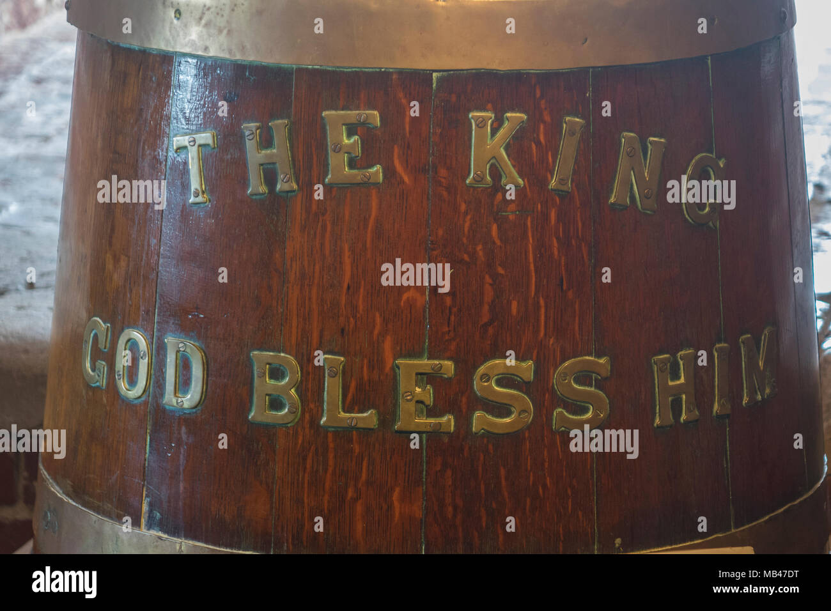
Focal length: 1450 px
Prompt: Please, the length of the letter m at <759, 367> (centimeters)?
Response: around 7.5 centimeters

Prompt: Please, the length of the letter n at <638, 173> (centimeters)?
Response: around 6.4 centimeters

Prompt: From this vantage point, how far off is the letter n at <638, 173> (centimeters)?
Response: Its depth is about 135.0 centimeters.

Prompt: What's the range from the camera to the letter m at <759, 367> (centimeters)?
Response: 142.5 centimeters from the camera.

